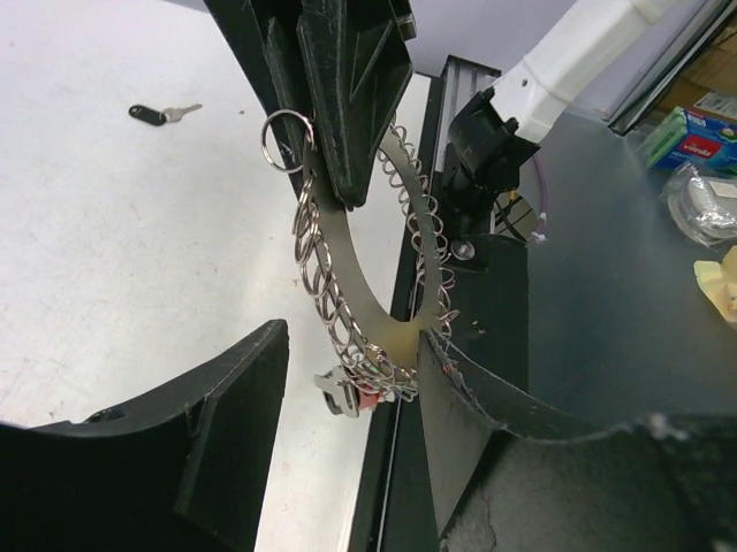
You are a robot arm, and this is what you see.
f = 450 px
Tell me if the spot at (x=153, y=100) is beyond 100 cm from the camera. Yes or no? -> no
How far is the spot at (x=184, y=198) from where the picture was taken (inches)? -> The spot at (x=184, y=198) sits about 20.3 in away.
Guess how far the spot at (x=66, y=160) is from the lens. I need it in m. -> About 0.509 m.
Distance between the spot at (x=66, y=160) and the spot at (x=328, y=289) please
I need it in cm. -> About 50.1 cm apart.
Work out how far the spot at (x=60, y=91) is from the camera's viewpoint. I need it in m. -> About 0.556 m from the camera.
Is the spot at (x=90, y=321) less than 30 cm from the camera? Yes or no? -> no
